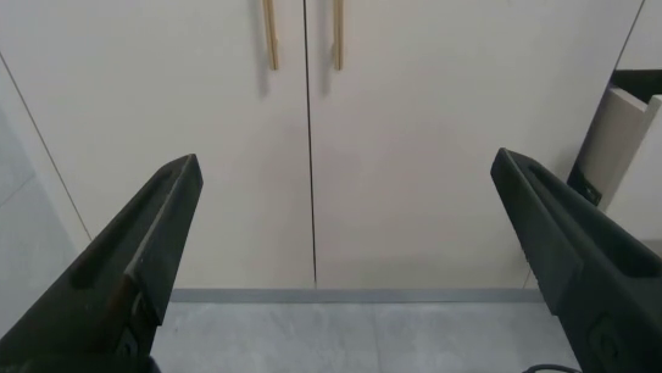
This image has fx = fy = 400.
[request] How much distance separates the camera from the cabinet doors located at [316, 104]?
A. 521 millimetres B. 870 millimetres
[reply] A. 521 millimetres
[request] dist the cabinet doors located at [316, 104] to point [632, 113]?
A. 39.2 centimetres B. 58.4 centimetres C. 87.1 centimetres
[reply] A. 39.2 centimetres
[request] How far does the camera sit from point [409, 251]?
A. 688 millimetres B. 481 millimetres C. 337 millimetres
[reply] A. 688 millimetres
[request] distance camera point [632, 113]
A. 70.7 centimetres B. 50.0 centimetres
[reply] B. 50.0 centimetres
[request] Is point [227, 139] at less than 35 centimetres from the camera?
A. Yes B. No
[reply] B. No
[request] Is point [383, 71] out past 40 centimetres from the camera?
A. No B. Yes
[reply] B. Yes
